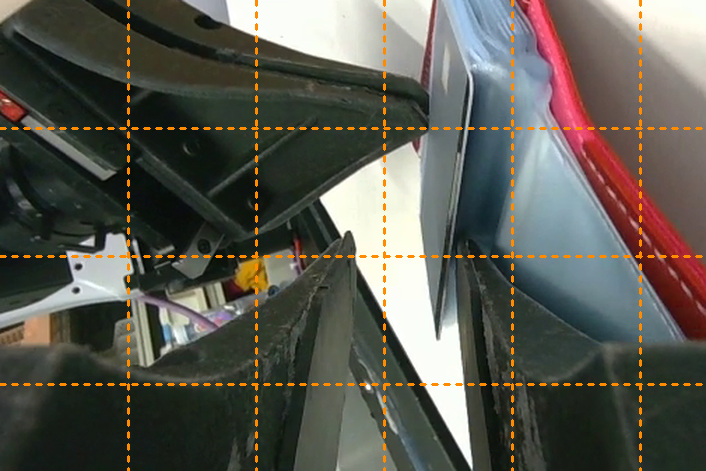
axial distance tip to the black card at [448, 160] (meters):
0.012
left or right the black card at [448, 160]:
right
